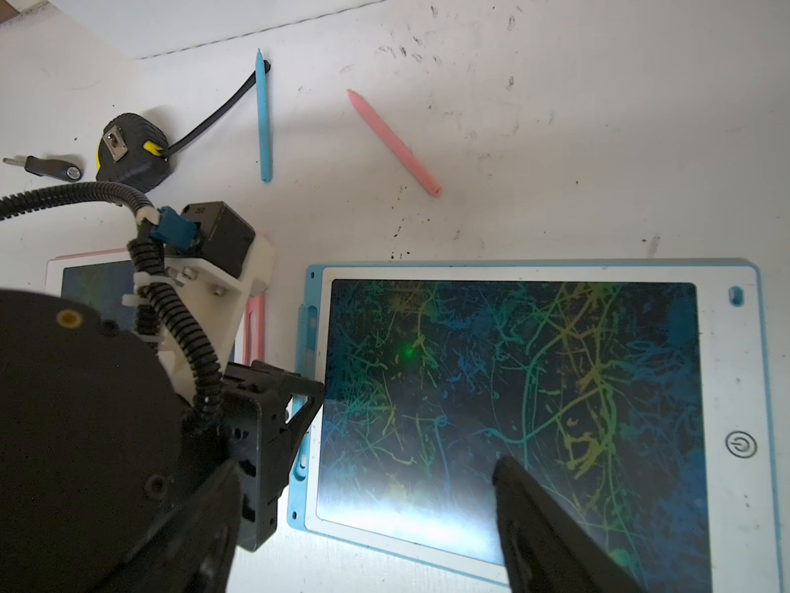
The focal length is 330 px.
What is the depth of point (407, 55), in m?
0.27
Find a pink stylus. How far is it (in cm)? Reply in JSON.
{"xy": [364, 110], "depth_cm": 27.5}
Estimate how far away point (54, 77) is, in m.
0.42
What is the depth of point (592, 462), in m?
0.19
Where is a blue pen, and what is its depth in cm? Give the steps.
Location: (258, 69)
Endpoints: (259, 50), (266, 182)
Apparent span = √((266 − 259)² + (182 − 50)²) = 132 px
Real span ≈ 11.8 cm
Distance from the camera = focal length × real span ÷ apparent span = 330 × 11.8 ÷ 132 = 29.5 cm
